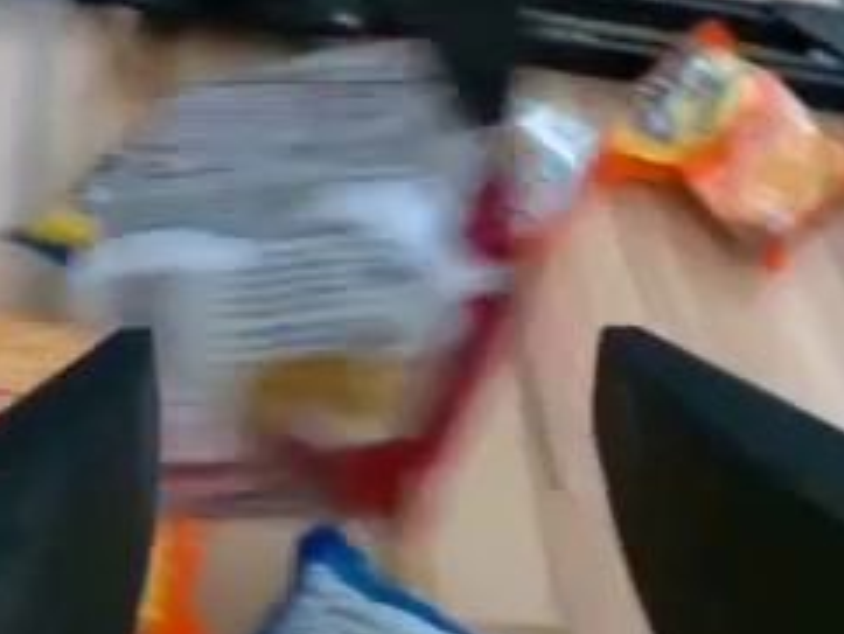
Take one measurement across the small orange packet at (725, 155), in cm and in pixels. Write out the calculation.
True size ≈ 10.7 cm
Edges: (640, 81), (808, 229)
Size in pixels = √((808 - 640)² + (229 - 81)²) = 224 px
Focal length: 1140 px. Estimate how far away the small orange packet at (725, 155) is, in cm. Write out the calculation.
Depth = focal length × true size / size in pixels = 1140 × 10.7 / 224 = 54.5 cm
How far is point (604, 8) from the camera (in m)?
0.649
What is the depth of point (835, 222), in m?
0.569
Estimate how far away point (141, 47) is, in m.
0.553
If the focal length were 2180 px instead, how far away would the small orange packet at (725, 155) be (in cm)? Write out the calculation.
Depth = focal length × true size / size in pixels = 2180 × 10.7 / 224 = 104.1 cm
